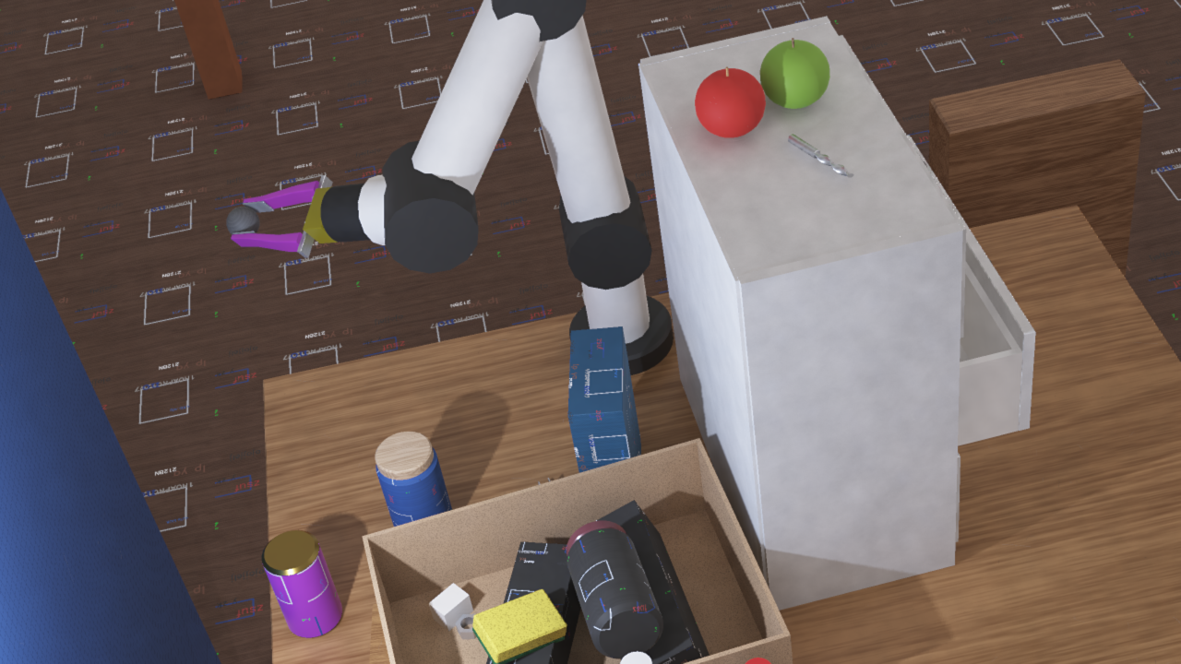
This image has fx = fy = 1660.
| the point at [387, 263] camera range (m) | 3.92 |
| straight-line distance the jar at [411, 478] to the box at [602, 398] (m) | 0.25 |
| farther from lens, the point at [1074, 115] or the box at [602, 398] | point at [1074, 115] |
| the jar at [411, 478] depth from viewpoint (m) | 1.92 |
